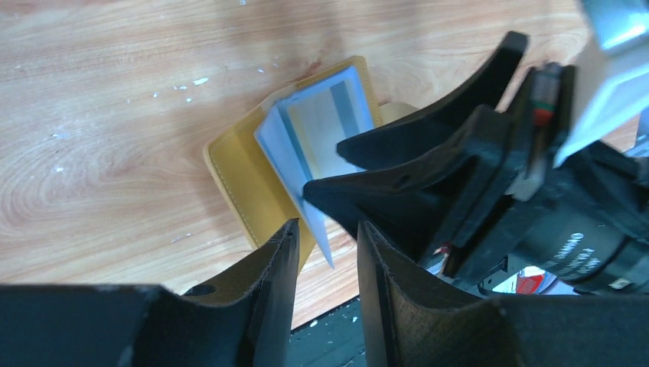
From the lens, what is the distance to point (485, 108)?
0.110m

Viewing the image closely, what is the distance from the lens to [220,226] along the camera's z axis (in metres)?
0.231

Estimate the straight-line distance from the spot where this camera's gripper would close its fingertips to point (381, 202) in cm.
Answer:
2.9

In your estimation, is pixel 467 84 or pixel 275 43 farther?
pixel 275 43

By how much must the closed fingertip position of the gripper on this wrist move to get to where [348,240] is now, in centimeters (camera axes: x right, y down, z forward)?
(1.7, 2.9, 13.9)

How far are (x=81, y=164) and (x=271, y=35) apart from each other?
0.135 meters

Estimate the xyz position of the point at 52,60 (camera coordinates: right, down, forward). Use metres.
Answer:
(-0.141, -0.064, 0.166)

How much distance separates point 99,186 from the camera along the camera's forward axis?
190 millimetres

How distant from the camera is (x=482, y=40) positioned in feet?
0.975

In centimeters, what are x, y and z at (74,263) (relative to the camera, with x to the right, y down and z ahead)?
(-15.2, 4.6, 19.5)

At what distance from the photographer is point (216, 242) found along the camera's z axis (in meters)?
0.232

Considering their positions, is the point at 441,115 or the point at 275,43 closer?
the point at 441,115

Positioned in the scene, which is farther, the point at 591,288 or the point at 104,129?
the point at 104,129

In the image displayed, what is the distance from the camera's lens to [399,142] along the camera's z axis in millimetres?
192

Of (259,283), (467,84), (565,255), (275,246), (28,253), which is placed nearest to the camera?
(259,283)

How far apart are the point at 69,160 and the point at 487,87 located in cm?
22.0

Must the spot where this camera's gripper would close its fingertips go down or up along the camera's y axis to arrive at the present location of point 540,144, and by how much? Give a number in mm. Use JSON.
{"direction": "up", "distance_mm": 31}

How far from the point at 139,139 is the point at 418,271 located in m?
0.178

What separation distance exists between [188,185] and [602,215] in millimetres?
214

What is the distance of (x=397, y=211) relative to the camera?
15.6 cm

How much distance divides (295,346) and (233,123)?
20.0 cm

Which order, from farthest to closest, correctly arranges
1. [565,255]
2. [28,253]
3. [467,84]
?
[28,253]
[467,84]
[565,255]

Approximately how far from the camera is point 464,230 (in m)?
0.126

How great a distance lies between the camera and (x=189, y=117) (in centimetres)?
20.2

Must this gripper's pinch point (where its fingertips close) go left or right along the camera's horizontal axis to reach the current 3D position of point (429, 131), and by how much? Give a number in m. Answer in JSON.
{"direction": "right", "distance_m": 0.055}

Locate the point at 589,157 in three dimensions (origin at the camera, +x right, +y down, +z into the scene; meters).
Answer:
(0.101, -0.012, 0.127)

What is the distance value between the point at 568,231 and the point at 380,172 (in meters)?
0.077
